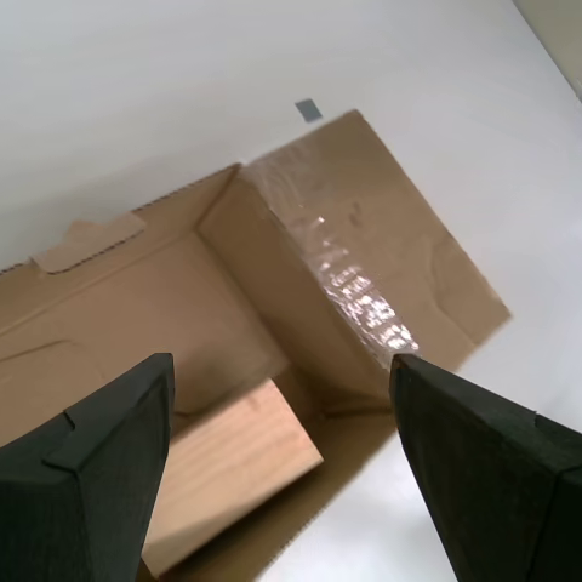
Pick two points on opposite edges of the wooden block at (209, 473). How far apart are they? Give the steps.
True size ≈ 5.9 cm
Opposite edges: (182, 435), (240, 516)
Size in pixels = √((240 − 182)² + (516 − 435)²) = 100 px
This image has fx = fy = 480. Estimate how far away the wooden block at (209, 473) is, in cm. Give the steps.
Depth = focal length × true size / size in pixels = 480 × 5.9 / 100 = 28.3 cm
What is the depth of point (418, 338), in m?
0.291
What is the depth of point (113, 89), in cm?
41.2
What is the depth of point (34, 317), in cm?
32.9
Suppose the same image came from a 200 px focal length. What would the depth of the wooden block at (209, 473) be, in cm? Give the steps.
Depth = focal length × true size / size in pixels = 200 × 5.9 / 100 = 11.8 cm
